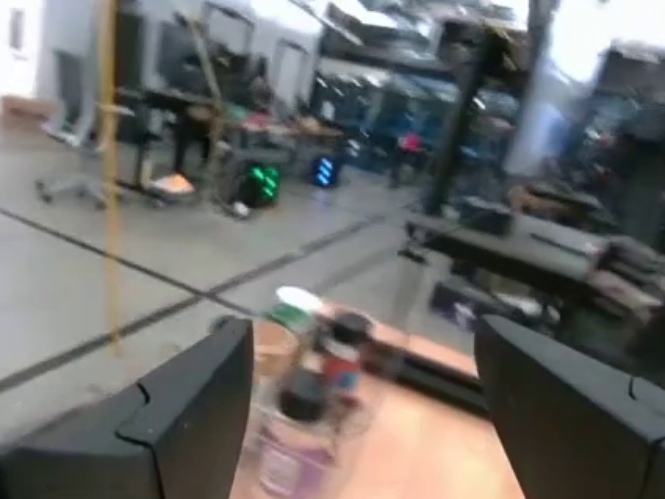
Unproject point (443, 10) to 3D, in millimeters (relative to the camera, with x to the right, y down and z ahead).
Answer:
(1167, -2529, 5346)

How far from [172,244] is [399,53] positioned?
3473mm

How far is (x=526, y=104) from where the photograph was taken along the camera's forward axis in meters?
0.90

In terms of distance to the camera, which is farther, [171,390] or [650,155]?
[650,155]

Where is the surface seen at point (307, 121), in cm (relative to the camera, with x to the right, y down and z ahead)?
(-28.1, -141.1, 555.5)

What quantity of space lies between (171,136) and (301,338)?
4.44 metres

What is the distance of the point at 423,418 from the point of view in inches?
23.66

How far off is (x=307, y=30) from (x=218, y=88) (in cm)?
168.2

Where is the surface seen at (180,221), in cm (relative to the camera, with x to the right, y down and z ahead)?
(-119.1, -22.1, 392.4)

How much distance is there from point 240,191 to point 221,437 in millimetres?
4585

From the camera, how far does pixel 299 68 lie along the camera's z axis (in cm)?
546.8

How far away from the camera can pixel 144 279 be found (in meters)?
2.77

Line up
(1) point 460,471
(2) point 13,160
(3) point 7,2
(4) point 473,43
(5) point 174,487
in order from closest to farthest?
(5) point 174,487
(1) point 460,471
(4) point 473,43
(2) point 13,160
(3) point 7,2

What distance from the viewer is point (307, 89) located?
554.7 cm

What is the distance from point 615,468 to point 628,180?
61.3 cm

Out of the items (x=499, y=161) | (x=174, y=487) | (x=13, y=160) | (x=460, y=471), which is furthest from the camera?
(x=13, y=160)

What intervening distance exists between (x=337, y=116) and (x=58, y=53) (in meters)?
2.91

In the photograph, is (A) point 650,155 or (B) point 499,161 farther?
(B) point 499,161

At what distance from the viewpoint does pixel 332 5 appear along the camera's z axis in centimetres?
538.2

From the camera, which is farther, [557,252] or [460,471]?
[557,252]

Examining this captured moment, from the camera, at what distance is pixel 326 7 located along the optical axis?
538.4cm

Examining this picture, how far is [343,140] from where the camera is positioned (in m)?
5.68

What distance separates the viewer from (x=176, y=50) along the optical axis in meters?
4.00
